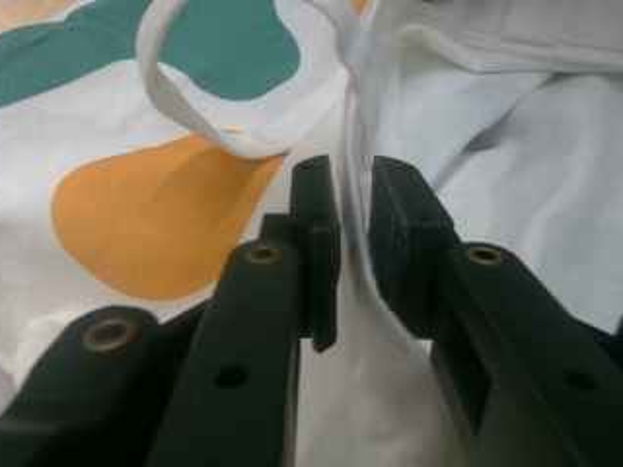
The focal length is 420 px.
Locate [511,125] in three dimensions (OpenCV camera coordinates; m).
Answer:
(0.094, -0.051, 0.195)

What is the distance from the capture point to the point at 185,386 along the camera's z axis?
5.3 centimetres

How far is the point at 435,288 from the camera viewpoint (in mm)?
82

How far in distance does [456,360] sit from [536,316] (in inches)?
0.75

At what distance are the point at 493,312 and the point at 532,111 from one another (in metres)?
0.17

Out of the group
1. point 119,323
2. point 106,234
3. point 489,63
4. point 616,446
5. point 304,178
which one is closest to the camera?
point 616,446

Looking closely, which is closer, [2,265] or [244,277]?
[244,277]

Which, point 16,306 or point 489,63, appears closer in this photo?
point 16,306

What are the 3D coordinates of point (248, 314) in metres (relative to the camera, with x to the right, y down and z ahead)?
(-0.010, 0.012, 0.065)

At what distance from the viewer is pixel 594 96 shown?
19.8 centimetres

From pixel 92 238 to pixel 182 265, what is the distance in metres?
0.03

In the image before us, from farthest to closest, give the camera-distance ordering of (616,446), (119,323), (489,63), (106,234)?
(489,63), (106,234), (119,323), (616,446)

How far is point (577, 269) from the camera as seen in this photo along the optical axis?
0.16 meters

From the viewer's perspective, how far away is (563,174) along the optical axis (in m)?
0.18

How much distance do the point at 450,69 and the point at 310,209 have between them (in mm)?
144

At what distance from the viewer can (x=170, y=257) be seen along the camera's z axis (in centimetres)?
15.0

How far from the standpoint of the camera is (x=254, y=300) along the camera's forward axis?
0.07 metres

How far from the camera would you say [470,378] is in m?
0.07

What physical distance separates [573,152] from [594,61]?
4.6 cm

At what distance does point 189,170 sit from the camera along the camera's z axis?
167 millimetres

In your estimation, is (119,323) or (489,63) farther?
(489,63)

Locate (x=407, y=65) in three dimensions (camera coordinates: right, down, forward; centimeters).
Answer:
(4.5, -7.9, 19.6)
